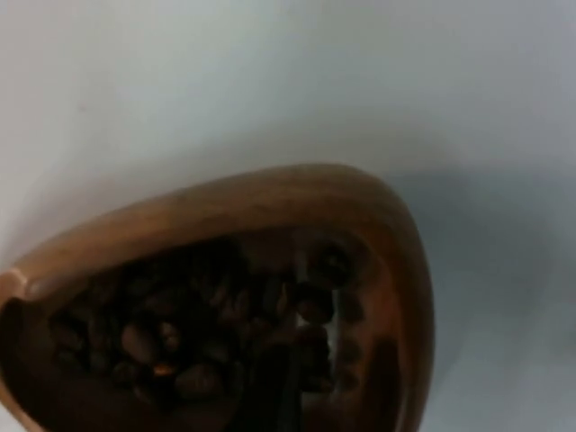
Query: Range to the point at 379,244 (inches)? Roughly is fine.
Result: Maybe 5 in.
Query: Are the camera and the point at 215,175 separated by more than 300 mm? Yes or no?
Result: no
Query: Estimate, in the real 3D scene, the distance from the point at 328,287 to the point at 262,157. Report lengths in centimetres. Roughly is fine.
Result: Best guess: 4 cm.
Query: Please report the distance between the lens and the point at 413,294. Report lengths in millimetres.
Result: Depth: 130 mm.
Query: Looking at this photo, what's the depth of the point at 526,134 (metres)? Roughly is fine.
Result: 0.14 m, roughly.
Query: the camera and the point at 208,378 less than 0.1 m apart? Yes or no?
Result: no
